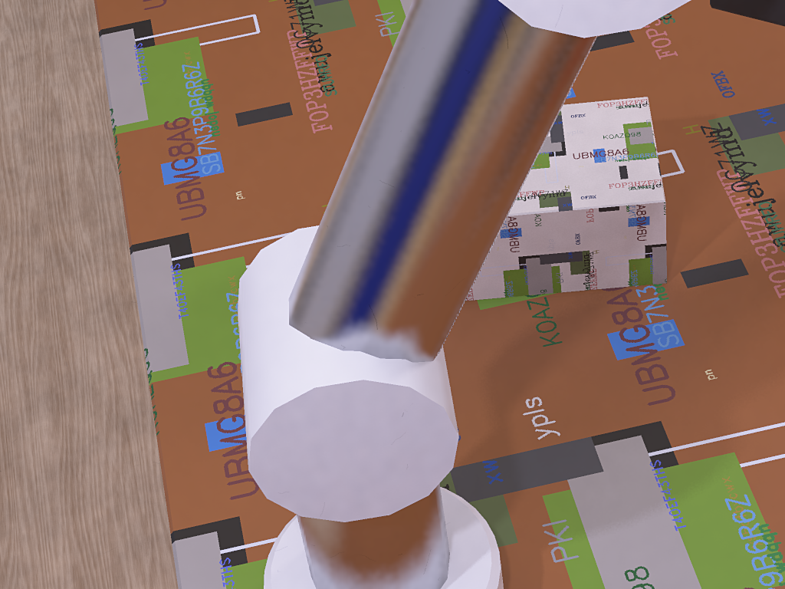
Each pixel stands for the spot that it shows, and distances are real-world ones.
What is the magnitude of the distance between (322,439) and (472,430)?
0.250 m

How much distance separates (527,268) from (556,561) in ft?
0.623

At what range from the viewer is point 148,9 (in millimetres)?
1325

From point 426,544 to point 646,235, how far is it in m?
0.265

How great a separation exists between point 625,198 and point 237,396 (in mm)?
241

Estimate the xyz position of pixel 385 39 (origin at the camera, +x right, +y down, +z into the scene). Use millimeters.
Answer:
(-5, -171, 1270)

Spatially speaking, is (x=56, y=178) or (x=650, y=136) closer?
(x=650, y=136)

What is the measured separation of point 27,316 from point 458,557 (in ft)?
5.454

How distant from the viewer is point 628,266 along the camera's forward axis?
3.499 feet

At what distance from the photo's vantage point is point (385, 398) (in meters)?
0.763

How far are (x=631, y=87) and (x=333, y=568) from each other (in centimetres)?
45.9

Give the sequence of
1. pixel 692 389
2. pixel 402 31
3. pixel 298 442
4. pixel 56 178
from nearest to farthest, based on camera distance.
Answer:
pixel 402 31 → pixel 298 442 → pixel 692 389 → pixel 56 178

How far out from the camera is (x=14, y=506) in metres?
2.259

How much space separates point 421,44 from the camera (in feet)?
2.253

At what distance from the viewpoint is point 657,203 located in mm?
1033

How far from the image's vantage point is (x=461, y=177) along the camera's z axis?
70.5 cm

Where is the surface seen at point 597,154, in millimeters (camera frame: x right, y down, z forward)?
(115, -79, 1066)

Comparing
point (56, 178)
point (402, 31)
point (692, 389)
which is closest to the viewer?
point (402, 31)

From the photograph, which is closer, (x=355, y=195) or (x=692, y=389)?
(x=355, y=195)

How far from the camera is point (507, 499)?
979 millimetres

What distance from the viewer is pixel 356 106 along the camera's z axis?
1.223m

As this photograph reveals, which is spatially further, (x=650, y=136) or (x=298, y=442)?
(x=650, y=136)

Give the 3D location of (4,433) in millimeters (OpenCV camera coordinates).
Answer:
(-480, 172, 2345)
